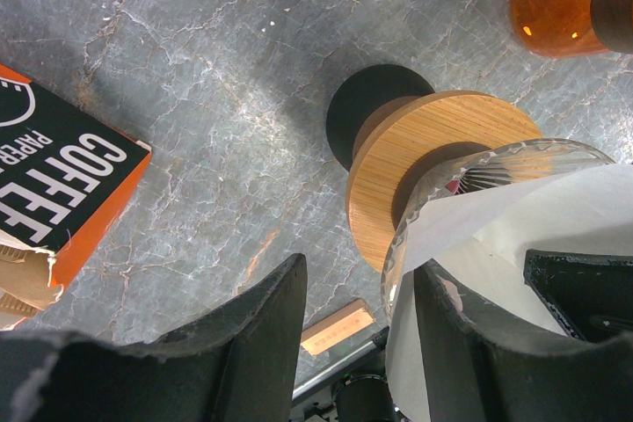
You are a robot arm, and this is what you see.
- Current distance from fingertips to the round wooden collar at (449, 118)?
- 7.0 cm
